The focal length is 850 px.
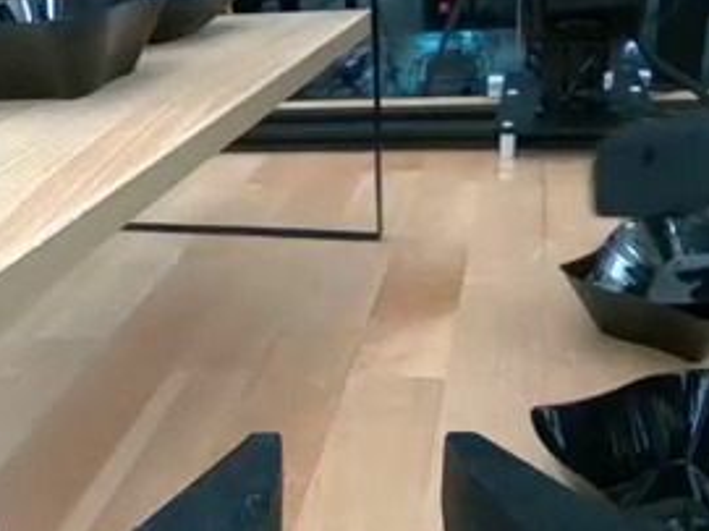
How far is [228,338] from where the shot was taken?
458mm

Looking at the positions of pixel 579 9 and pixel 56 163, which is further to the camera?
pixel 579 9

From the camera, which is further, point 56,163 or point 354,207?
point 354,207

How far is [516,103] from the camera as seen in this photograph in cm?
74.9

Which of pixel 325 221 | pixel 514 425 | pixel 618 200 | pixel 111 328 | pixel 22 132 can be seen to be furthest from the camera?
pixel 325 221

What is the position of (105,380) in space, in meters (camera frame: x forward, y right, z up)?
(0.423, -0.127, -0.059)

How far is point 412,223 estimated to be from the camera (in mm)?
597

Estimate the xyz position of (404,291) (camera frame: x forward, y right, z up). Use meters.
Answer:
(0.497, 0.028, -0.016)

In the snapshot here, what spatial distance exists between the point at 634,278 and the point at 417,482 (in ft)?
0.546

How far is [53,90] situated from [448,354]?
0.735ft

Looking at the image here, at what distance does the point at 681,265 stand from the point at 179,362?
0.256 m

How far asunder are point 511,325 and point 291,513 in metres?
0.180

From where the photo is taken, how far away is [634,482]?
30.5cm

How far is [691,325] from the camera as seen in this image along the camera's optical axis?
1.299ft

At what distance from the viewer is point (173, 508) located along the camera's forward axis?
0.079 metres

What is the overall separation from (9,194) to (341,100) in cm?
59.5

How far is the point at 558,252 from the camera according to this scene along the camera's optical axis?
0.534m

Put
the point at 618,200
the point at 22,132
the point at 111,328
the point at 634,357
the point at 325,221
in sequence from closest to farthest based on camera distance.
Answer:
1. the point at 618,200
2. the point at 22,132
3. the point at 634,357
4. the point at 111,328
5. the point at 325,221

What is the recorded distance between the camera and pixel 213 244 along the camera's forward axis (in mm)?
584

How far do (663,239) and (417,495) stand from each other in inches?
7.83

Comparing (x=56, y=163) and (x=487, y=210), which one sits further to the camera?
(x=487, y=210)

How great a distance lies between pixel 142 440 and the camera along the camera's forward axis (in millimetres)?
372

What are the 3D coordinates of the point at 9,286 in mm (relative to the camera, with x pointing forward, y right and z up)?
(197, -82, -5)
